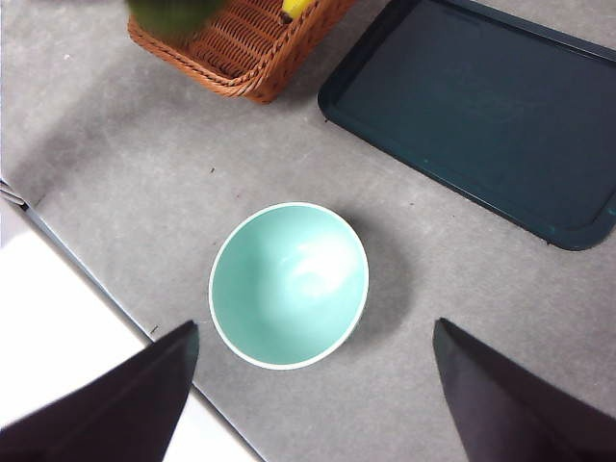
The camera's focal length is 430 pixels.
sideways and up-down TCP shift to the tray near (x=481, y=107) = Right: 14.0 centimeters / up: 3.5 centimeters.
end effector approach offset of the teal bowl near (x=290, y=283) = 21.7 centimeters.
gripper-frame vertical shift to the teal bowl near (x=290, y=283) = Down: 10.1 centimeters.
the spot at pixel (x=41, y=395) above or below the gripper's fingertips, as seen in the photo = Below.
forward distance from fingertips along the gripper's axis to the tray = 27.7 centimeters.
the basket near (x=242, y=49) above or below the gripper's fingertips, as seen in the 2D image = Above.
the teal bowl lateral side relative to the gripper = Left.
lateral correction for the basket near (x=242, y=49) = Left.
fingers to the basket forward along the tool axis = 39.4 centimeters.
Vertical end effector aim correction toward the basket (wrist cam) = Up.
